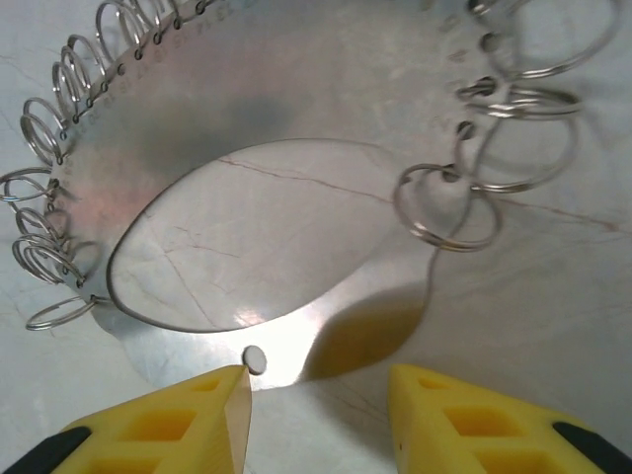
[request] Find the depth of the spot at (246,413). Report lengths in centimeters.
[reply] It's roughly 9.1 centimeters from the lens.
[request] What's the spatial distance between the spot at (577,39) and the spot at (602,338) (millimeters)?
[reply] About 60 millimeters, straight-line.
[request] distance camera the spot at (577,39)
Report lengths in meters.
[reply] Roughly 0.078 meters.
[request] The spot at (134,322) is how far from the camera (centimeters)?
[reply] I'd say 13.8 centimeters.
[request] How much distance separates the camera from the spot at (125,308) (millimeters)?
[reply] Maybe 140 millimeters.
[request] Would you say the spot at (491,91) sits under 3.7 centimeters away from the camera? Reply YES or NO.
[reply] NO
